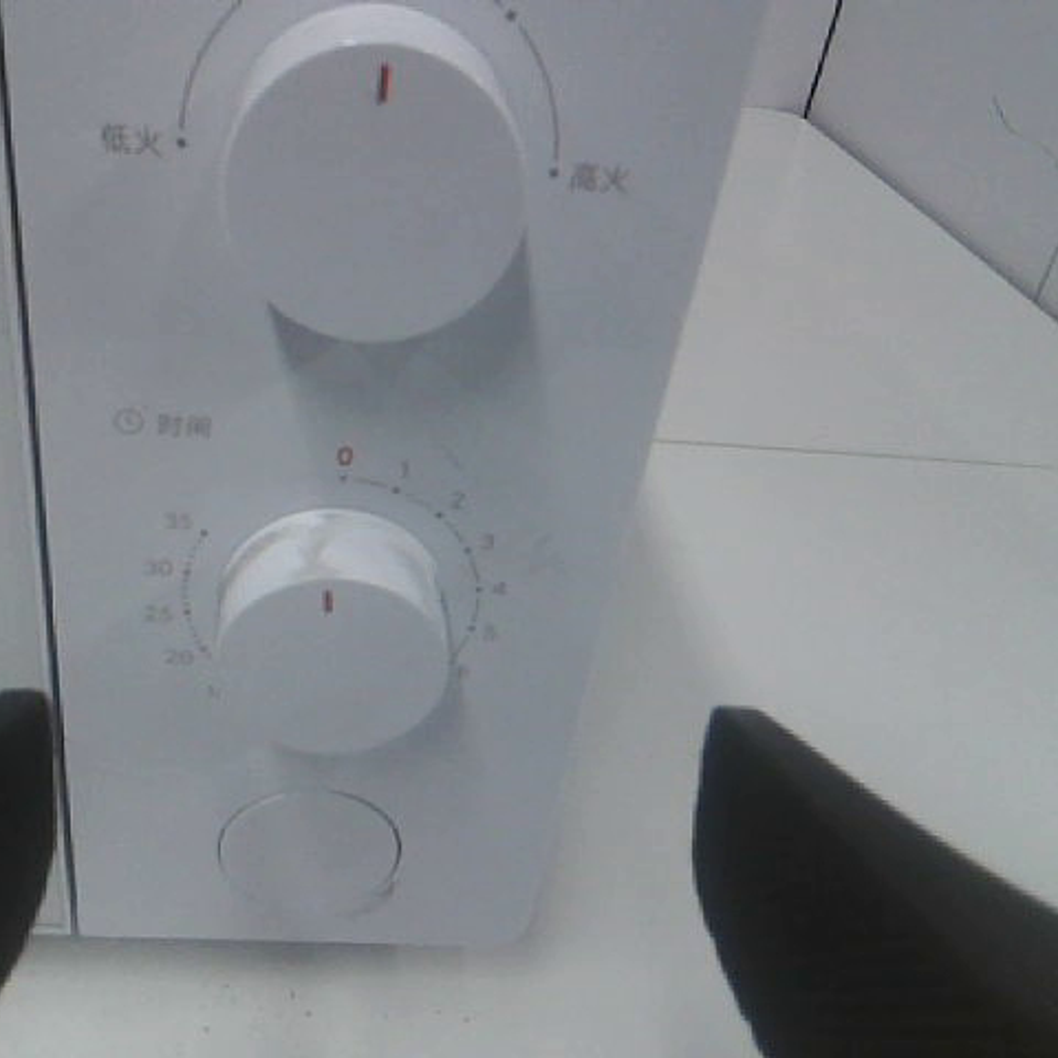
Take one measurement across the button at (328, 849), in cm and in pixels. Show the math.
Real span ~ 3.4 cm
Edges: (219, 863), (401, 841)
Apparent span = sqrt((401 - 219)**2 + (863 - 841)**2) = 183 px
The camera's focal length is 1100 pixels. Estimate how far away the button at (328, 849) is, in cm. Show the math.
Distance = focal length * real span / apparent span = 1100 * 3.4 / 183 = 20.4 cm
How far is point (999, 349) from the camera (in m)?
0.567
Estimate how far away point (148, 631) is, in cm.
17.9
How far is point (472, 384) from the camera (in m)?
0.159
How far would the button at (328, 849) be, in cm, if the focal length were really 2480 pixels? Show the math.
Distance = focal length * real span / apparent span = 2480 * 3.4 / 183 = 46.1 cm
